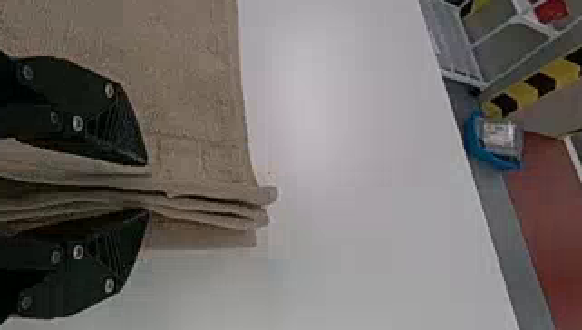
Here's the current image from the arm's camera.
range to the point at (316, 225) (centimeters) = 29.6
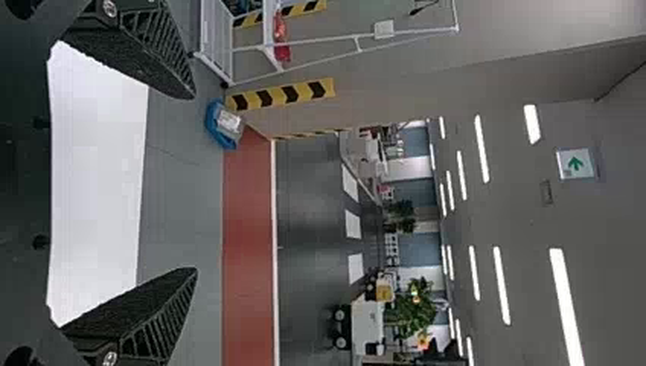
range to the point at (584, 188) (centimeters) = 280.6
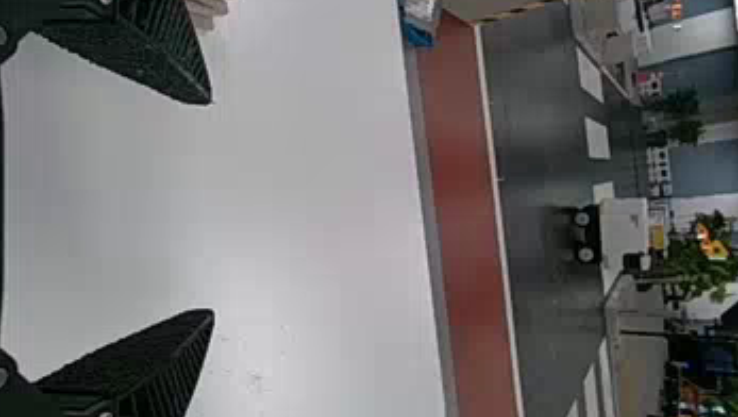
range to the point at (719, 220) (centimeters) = 864.7
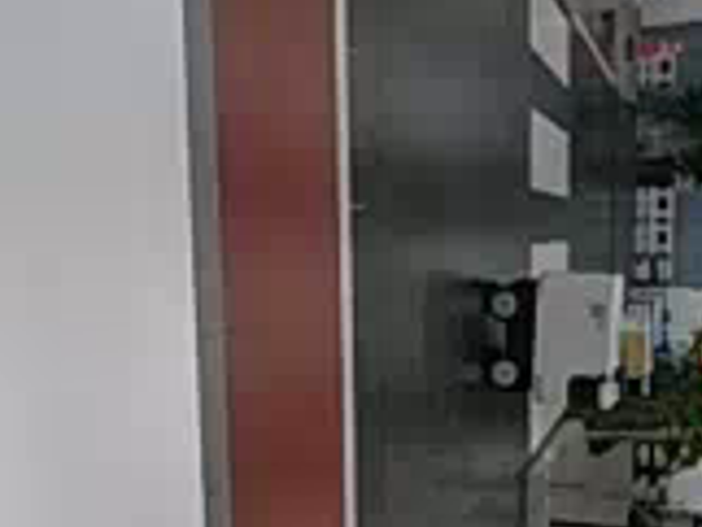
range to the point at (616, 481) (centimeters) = 933.9
